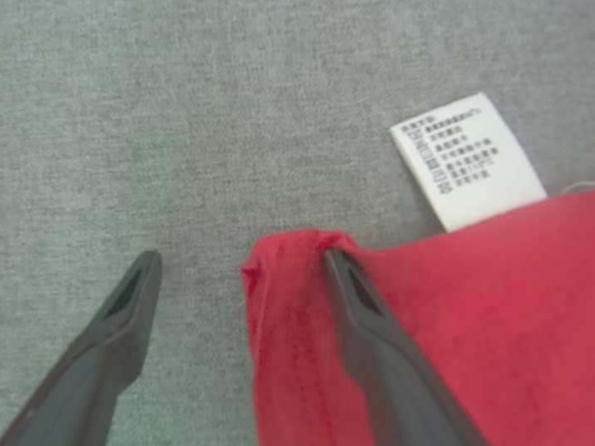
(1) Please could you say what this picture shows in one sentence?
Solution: It is a close-up of two dark gripper fingers at a red cloth item with a white label, resting on a grey surface.
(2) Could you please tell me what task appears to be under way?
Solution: The gripper seems to be picking up or handling a piece of fabric.
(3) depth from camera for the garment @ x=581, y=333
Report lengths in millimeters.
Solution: ~112 mm
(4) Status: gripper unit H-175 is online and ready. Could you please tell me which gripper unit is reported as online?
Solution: Unit H-175.
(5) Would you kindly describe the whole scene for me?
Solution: A red piece of fabric lies on a grey, textured surface, with a white printed label sticking out from its upper edge. Two dark gripper fingers reach in from the bottom, one over the grey surface and the other against the fabric, which is bunched up beside it.
